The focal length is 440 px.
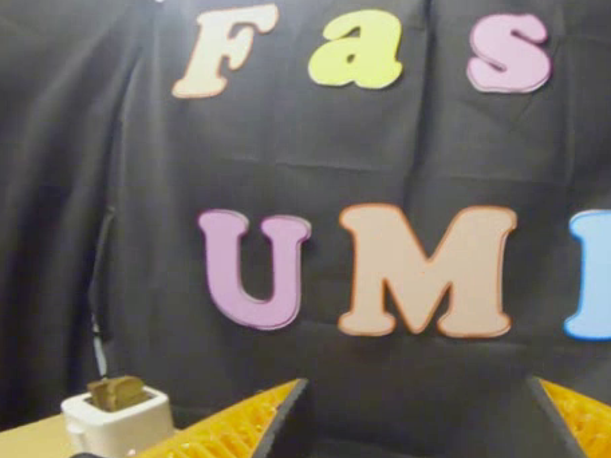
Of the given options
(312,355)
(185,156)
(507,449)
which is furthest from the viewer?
(185,156)

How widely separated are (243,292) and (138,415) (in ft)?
1.451

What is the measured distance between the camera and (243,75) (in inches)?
43.35

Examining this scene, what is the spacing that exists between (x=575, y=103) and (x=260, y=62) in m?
0.792

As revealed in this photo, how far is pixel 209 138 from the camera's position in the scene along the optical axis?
3.667 ft

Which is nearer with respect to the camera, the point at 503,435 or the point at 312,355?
the point at 503,435

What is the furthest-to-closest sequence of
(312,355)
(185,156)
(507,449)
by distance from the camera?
(185,156) → (312,355) → (507,449)

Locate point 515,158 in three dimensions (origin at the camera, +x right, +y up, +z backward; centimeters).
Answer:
(43.0, 17.0, -82.6)

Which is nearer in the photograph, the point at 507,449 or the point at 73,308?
the point at 507,449

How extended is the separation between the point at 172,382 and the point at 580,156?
48.44 inches

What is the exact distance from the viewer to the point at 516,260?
2.655 feet

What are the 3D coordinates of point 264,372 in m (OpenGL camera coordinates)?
(-0.120, -0.408, -1.052)

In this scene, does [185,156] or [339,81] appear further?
[185,156]

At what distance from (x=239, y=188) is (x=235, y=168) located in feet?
0.193

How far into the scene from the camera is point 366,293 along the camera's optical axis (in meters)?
0.924

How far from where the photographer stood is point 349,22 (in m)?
1.002

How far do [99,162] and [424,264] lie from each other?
0.996 m

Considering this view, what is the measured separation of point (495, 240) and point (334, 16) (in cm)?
76.8

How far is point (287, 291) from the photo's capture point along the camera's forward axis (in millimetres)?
1011

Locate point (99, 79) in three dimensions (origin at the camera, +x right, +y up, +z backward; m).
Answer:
(-0.672, 0.497, -1.183)

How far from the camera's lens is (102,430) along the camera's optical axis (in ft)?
2.166

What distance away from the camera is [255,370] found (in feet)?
3.489

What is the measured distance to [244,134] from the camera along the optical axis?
1078 millimetres
